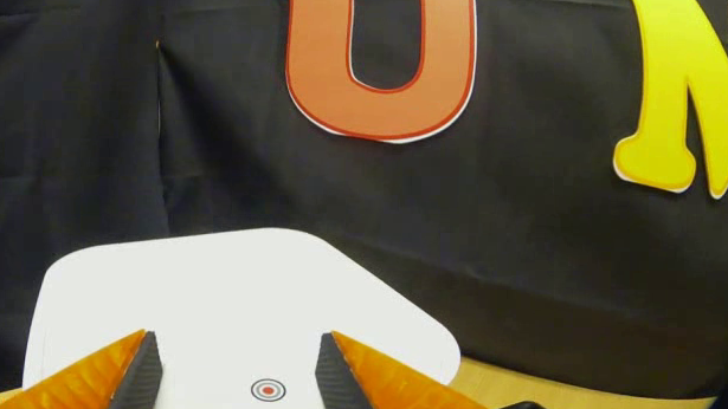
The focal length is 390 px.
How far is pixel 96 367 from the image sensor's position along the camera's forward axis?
0.10 m

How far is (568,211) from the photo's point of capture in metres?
0.39

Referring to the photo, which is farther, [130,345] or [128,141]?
[128,141]

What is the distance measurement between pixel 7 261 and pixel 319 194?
2.086 ft

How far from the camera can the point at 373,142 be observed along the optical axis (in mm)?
479

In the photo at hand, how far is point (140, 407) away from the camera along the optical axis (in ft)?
0.32

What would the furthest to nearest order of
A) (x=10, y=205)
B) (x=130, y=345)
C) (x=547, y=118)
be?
(x=10, y=205), (x=547, y=118), (x=130, y=345)

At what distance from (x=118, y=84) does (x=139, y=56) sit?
75 mm

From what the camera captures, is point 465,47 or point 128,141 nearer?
point 465,47

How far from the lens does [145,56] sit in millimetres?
576

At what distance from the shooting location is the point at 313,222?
21.27 inches

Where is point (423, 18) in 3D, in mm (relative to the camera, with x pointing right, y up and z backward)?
(89, 255, -416)

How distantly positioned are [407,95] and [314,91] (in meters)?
0.13

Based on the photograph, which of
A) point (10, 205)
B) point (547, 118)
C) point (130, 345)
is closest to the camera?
point (130, 345)

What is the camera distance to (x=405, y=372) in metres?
0.13

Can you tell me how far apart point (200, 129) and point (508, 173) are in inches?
19.52

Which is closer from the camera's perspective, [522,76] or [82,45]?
[522,76]

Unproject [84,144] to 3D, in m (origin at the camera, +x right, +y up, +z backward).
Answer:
(-0.502, 0.128, -0.546)

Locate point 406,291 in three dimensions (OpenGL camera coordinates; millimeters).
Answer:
(63, -132, -505)

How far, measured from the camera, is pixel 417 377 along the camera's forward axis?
0.401 ft

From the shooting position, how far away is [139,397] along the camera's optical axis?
99mm

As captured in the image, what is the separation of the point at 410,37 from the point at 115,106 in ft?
1.76

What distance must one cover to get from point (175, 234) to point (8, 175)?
0.37m
